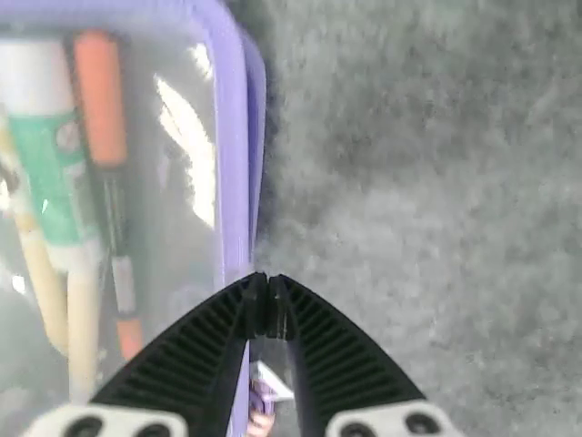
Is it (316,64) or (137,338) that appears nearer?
(316,64)

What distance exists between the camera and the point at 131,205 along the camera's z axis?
0.509ft

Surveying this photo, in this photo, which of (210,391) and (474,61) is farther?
(474,61)

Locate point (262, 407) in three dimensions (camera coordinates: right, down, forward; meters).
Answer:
(-0.019, 0.098, 0.214)

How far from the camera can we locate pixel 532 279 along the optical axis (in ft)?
0.60

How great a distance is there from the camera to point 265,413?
0.705ft

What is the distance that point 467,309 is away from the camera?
0.633 feet

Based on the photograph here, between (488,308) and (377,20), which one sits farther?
(488,308)

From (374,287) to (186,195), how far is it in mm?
91

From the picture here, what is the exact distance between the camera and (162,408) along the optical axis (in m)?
0.08

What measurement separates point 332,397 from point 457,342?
0.470ft

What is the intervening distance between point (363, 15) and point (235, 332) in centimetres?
10.1

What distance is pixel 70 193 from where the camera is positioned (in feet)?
0.48

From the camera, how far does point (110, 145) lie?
14.2 centimetres

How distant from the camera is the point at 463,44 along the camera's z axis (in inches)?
5.17

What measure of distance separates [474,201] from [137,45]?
133mm

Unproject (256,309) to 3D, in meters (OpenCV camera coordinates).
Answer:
(-0.012, 0.026, 0.117)
